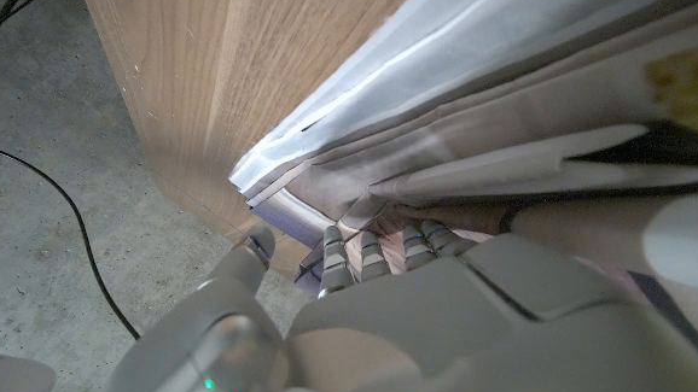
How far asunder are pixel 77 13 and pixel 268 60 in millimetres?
1058

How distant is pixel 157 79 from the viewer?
234 millimetres

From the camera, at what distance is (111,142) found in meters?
0.752

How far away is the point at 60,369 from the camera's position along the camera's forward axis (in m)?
0.617

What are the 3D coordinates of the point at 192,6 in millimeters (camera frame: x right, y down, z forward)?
(-89, -99, 151)

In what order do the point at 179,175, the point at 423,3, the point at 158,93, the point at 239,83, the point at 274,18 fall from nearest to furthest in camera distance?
the point at 423,3, the point at 274,18, the point at 239,83, the point at 158,93, the point at 179,175

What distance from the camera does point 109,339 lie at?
67.3 cm

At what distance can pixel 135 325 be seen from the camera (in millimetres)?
708

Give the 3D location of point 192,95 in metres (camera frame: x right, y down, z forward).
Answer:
(-0.137, -0.080, 0.229)

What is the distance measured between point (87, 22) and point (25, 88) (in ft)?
0.809

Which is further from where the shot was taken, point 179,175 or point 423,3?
point 179,175

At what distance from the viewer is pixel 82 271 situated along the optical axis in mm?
668

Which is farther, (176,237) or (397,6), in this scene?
(176,237)

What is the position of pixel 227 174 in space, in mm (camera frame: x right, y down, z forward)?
(-162, -26, 348)

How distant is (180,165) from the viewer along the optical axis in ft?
1.393

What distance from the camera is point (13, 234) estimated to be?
0.615 meters

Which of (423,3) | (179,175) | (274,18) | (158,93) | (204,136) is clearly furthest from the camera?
(179,175)

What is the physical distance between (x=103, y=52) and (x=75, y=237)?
0.508m

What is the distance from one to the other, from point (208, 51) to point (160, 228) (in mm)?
794

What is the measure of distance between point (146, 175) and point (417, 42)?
3.064 ft

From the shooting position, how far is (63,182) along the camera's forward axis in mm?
680

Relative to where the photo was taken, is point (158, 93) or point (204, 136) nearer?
point (158, 93)

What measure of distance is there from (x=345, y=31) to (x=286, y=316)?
97.7cm
